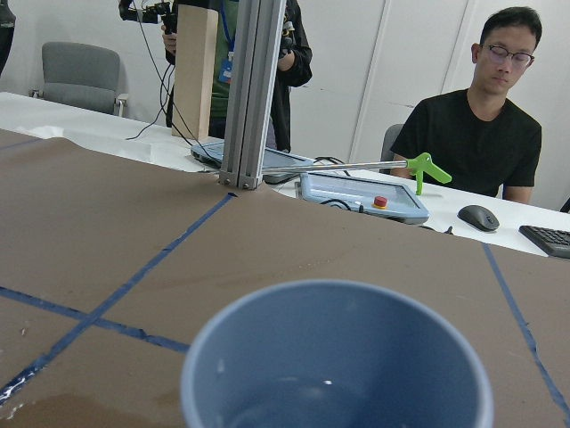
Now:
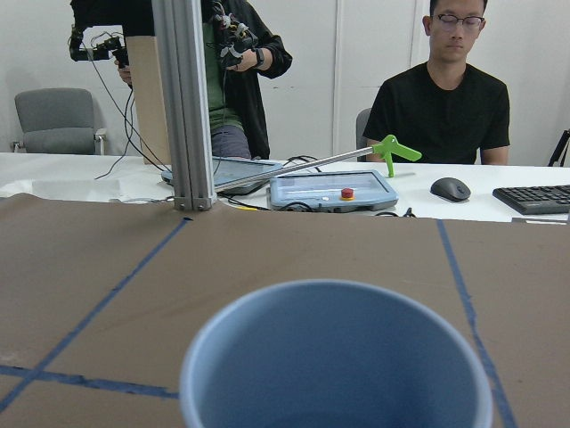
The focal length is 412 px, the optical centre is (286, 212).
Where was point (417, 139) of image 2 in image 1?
[444, 163]
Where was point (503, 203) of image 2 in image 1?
[530, 241]
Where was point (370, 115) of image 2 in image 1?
[402, 131]
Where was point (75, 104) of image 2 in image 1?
[101, 64]
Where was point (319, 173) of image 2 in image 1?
[349, 177]
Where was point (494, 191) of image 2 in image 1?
[521, 227]
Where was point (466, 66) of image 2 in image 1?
[505, 101]
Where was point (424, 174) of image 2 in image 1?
[451, 198]
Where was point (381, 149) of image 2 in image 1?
[414, 165]
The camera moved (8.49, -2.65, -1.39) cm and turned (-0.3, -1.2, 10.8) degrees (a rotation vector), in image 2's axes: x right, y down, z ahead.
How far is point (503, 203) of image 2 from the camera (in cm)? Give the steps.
Same point in image 1: (530, 241)
Lens distortion: small
Without the rotation = (530, 241) rotated by (0.3, 1.2, -10.8) degrees = (543, 192)
Shift in x = 543 − 503 = 40 px
Pixels from centre = 543 − 286 = 257 px
Depth = (focal length × move right − pixels from centre × move ahead) / shift = (412 × 8.49 − 257 × (-1.39)) / 40 = (3497.88 − (-357.23)) / 40 = 3855.11 / 40 = 96.4 cm
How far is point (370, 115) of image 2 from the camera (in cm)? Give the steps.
Same point in image 1: (402, 131)
Lens distortion: small
Without the rotation = (402, 131) rotated by (0.3, 1.2, -10.8) degrees = (394, 107)
Shift in x = 394 − 370 = 24 px
Pixels from centre = 394 − 286 = 108 px
Depth = (focal length × move right − pixels from centre × move ahead) / shift = (412 × 8.49 − 108 × (-1.39)) / 24 = (3497.88 − (-150.12)) / 24 = 3648 / 24 = 152.0 cm
